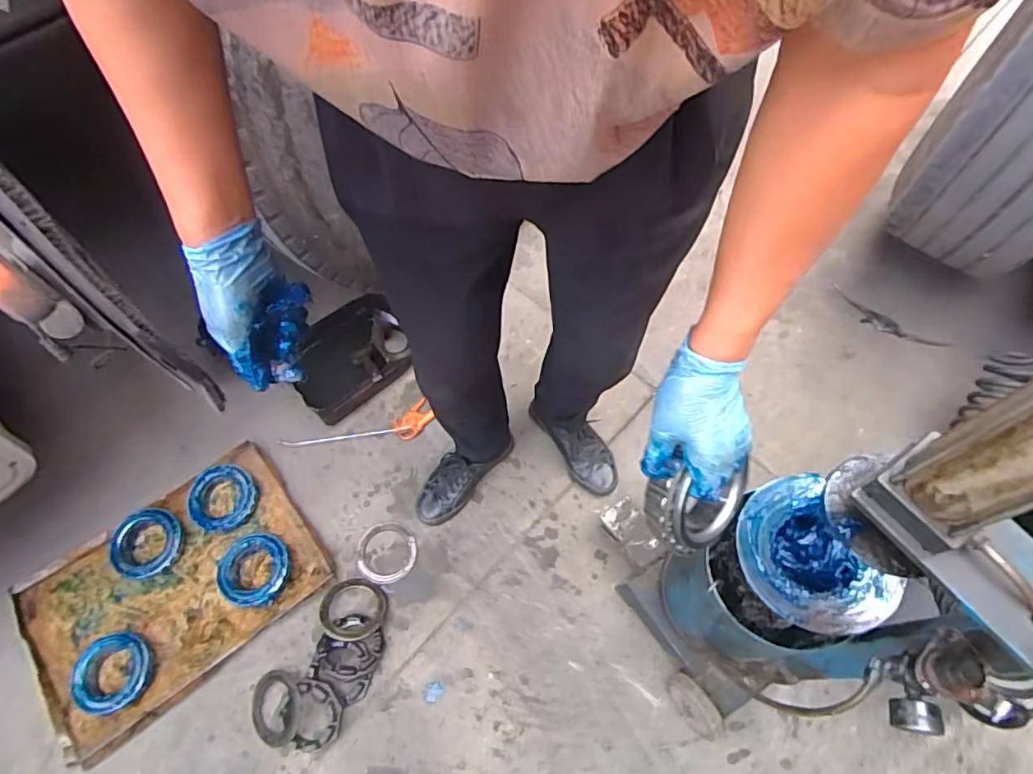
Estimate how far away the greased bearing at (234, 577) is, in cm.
109.4
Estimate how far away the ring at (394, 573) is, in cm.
112.3
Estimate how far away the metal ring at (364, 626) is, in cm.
106.3
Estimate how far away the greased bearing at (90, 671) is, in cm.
104.7
